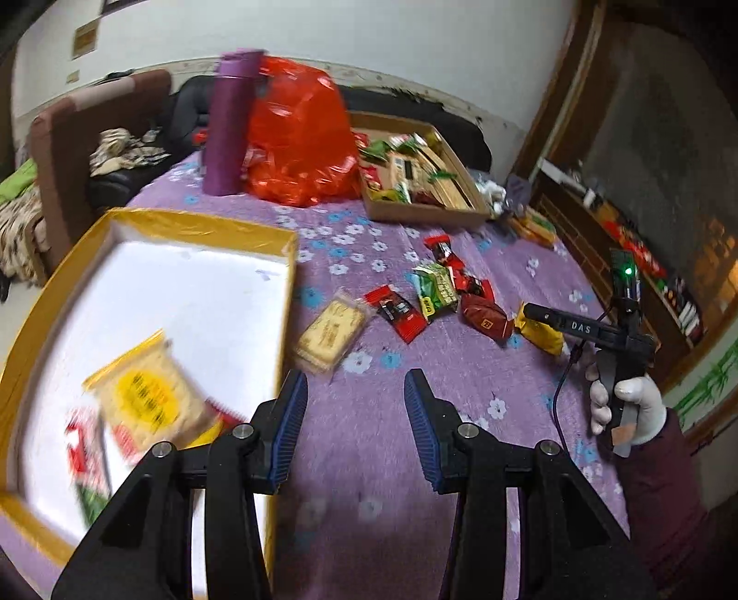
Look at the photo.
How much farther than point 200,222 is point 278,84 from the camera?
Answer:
4.8 centimetres
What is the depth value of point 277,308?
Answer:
25.4 centimetres
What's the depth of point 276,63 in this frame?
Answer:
28.4 centimetres
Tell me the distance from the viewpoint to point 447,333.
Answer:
29.1 centimetres
